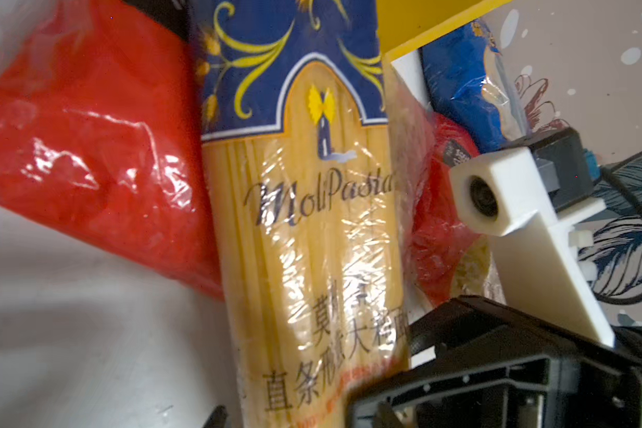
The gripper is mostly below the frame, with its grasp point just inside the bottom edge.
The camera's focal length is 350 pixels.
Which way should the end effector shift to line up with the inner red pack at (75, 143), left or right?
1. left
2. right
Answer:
1
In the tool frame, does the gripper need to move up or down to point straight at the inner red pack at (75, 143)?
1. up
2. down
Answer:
1
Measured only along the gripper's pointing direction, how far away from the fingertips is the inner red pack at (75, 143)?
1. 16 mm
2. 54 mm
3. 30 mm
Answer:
3
